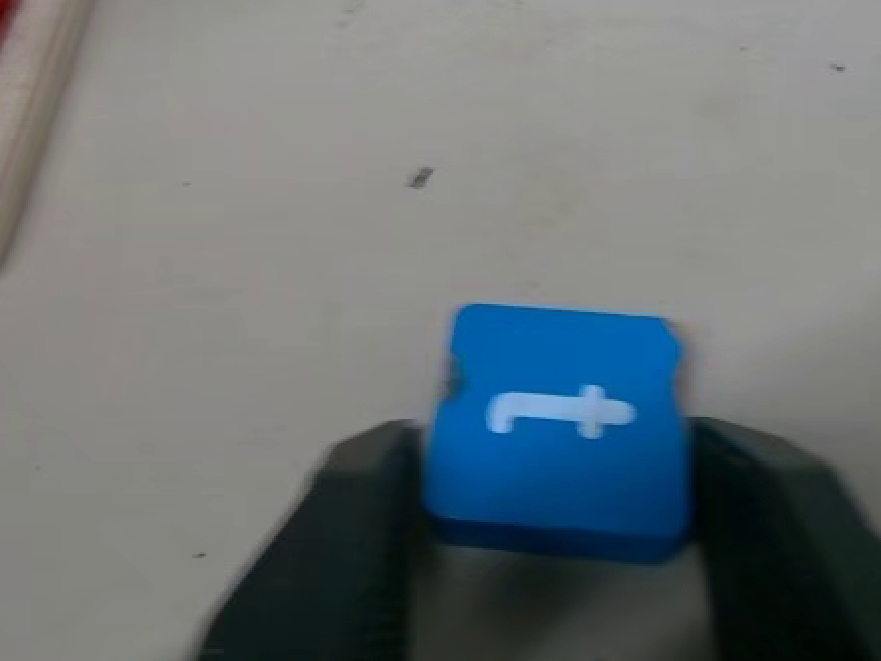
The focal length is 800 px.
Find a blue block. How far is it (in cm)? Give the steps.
Position in the image: (559, 430)
Edge pixels: (435, 422), (688, 443)
Size in the image = √((688 − 435)² + (443 − 422)²) = 254 px
Physical size ≈ 3.0 cm
Distance from the camera = focal length × physical size / size in the image = 800 × 3.0 / 254 = 9.4 cm
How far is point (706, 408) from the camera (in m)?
0.110
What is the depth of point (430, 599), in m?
0.099
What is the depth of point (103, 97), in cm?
15.0
